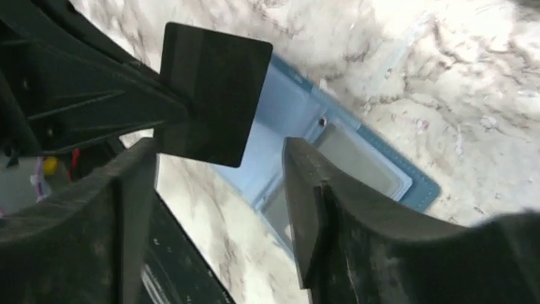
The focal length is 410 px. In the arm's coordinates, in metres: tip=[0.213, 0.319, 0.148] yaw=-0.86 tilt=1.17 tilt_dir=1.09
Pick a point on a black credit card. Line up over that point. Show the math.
Black credit card: at (214, 94)
Where the gripper would land: (364, 148)
Gap right in the picture ~ -0.045 m
Gap up in the picture ~ 0.028 m
Picture right, in the arm's axes = (cos(yaw), sin(yaw)) = (cos(-0.86), sin(-0.86)) = (0.652, -0.758)
Picture up, in the arm's axes = (-sin(yaw), cos(yaw)) = (0.758, 0.652)
Move = gap right * picture right + gap up * picture up = -0.045 * (0.652, -0.758) + 0.028 * (0.758, 0.652) = (-0.008, 0.052) m
New position = tip + move = (0.213, 0.319) + (-0.008, 0.052) = (0.205, 0.371) m
Length of the move = sqrt((-0.008)**2 + 0.052**2) = 0.053 m
Lined up before moving (within 0.02 m)? 0.053 >= 0.02, so no
